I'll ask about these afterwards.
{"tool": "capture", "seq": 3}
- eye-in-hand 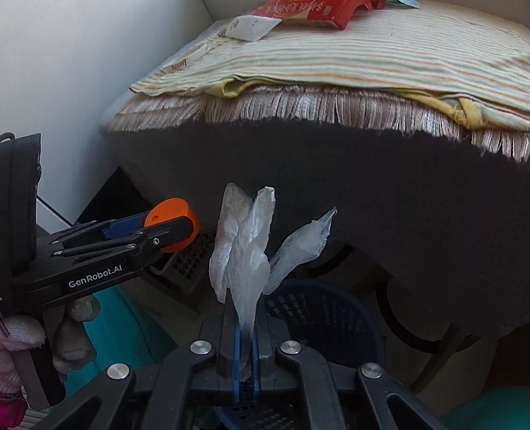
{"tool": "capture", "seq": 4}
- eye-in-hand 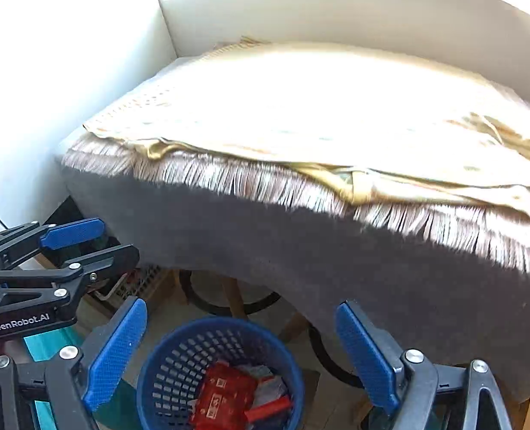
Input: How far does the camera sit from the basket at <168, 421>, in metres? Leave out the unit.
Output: 0.318
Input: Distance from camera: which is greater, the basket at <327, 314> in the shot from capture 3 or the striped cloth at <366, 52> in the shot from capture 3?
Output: basket
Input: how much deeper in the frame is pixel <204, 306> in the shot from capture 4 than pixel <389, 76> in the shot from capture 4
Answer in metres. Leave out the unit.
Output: 0.367
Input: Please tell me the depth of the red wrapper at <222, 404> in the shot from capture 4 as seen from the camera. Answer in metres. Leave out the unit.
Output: 0.410
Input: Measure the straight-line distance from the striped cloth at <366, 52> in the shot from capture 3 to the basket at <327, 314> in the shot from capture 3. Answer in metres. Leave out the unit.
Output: 0.395
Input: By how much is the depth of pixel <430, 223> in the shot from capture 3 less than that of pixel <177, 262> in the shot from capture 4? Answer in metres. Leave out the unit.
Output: 0.212
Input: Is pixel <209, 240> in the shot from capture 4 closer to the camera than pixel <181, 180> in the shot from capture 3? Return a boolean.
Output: true
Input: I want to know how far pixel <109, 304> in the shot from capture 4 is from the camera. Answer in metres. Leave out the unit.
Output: 0.645
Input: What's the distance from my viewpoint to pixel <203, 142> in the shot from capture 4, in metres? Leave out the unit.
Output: 0.201
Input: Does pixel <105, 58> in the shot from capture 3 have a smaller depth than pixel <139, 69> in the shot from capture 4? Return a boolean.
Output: true
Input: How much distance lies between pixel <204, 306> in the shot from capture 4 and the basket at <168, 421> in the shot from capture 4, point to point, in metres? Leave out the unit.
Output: 0.335
